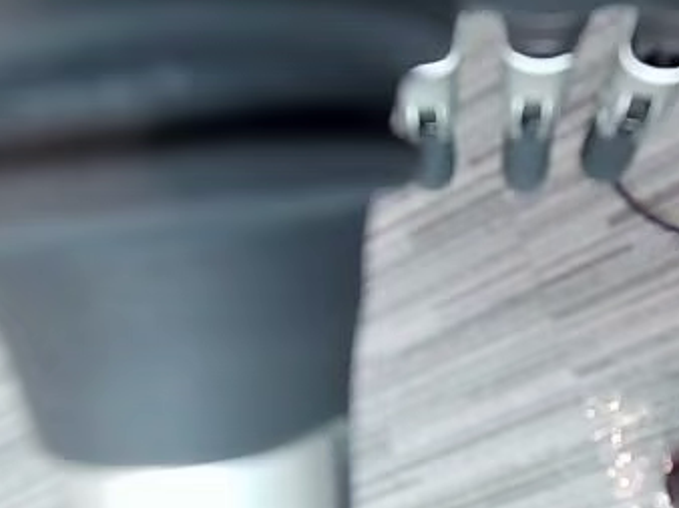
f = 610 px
### Give me the depth of point [386, 360]. Answer in centimeters.
66.3 cm

### Give me the depth of point [485, 474]. Answer in centimeters.
57.7 cm

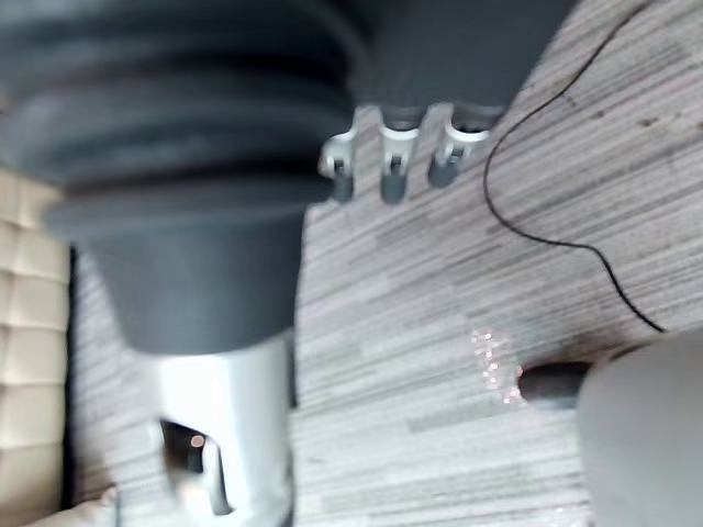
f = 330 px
### Give me the depth of point [142, 314]. Answer in centimeters.
5.1 cm

### Give me the depth of point [467, 214]. Answer in centimeters.
60.4 cm

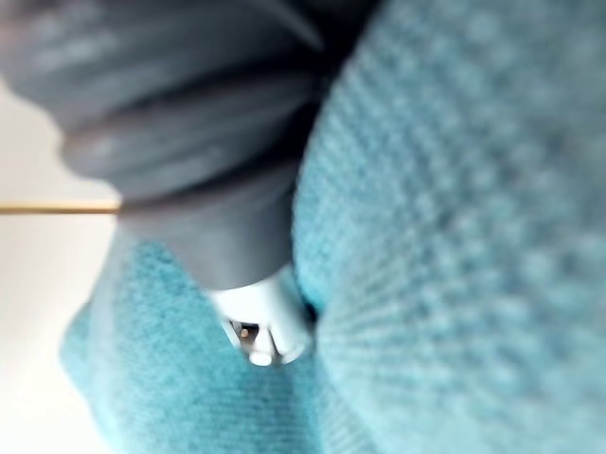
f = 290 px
### Give me the depth of point [256, 255]. Answer in centimeters.
6.9 cm

### Give me the depth of point [583, 264]. Answer in centimeters.
2.3 cm

